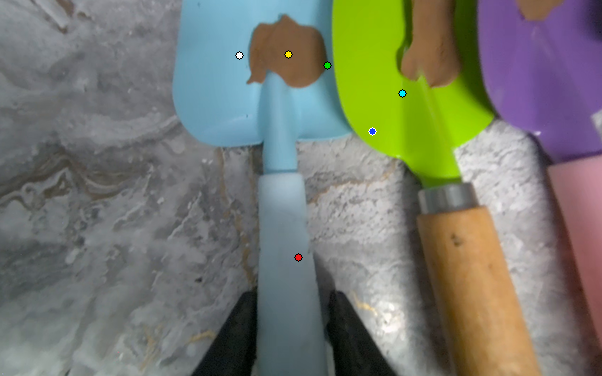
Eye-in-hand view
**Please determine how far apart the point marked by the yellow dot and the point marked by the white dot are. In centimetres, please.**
1.9 cm

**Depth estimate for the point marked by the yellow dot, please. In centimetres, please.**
9.0 cm

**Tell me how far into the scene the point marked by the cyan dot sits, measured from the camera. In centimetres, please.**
8.7 cm

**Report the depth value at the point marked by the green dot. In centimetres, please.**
9.0 cm

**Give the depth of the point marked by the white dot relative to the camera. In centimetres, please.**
9.2 cm

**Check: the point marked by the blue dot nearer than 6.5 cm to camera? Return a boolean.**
False

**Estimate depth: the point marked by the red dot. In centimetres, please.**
7.8 cm

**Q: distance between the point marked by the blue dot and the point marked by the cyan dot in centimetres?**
1.8 cm

